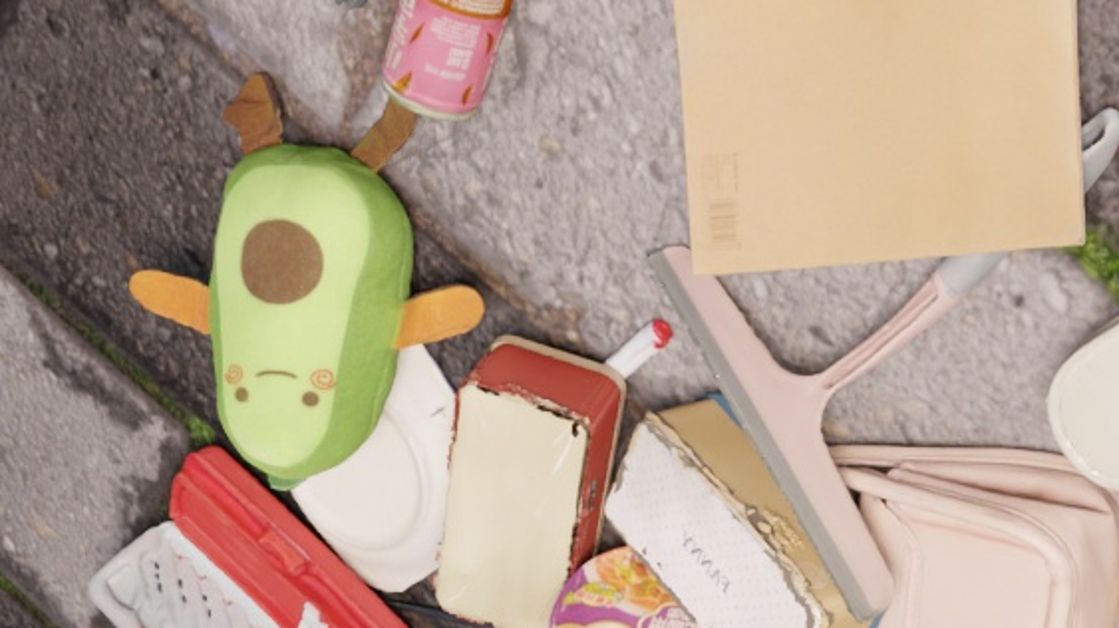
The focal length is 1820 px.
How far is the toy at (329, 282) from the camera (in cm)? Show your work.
Opposite edges: (253, 74), (292, 489)
Real size ≈ 24.2 cm
Size in pixels = √((292 - 253)² + (489 - 74)²) = 417 px
Distance = focal length × real size / size in pixels = 1820 × 24.2 / 417 = 105.6 cm
